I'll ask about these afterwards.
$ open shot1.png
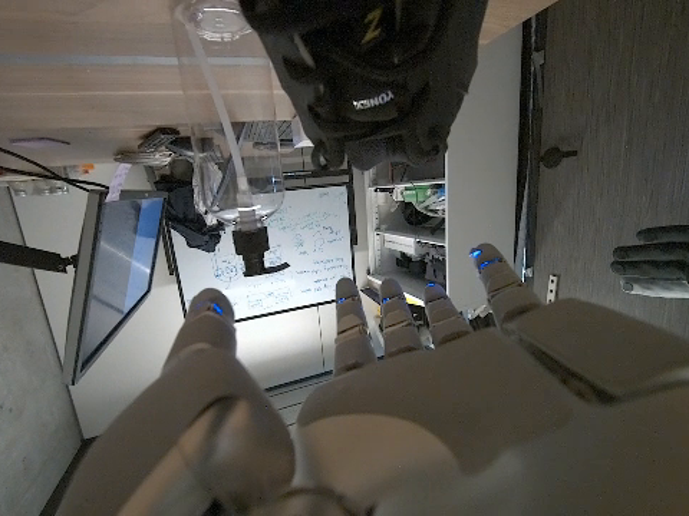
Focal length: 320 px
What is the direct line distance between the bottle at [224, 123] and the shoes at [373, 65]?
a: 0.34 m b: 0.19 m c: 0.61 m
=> b
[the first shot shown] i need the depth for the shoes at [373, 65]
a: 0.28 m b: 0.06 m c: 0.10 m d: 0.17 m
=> c
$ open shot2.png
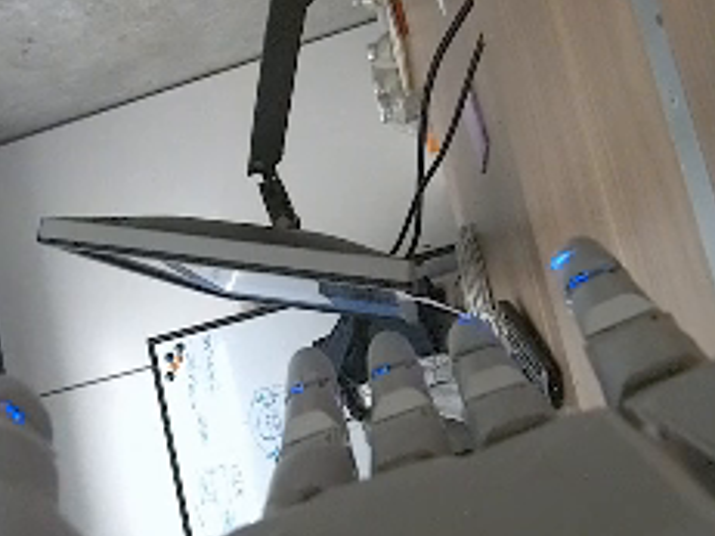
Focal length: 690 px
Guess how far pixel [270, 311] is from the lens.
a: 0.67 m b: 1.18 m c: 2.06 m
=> c
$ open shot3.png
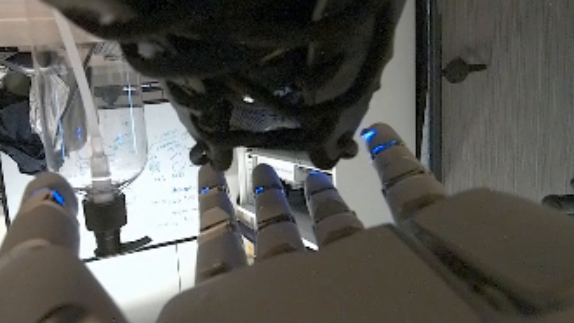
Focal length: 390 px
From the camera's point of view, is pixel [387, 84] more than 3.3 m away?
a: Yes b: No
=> b
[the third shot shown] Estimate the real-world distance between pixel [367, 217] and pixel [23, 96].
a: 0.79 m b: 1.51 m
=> b
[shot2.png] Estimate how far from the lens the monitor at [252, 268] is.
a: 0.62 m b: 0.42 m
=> a
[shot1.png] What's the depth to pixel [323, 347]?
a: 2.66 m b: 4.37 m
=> a
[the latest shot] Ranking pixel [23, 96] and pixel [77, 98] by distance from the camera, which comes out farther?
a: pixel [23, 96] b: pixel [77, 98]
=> a
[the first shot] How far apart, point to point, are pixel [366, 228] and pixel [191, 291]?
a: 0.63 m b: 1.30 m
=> b
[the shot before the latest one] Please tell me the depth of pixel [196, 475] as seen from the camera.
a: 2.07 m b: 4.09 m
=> a
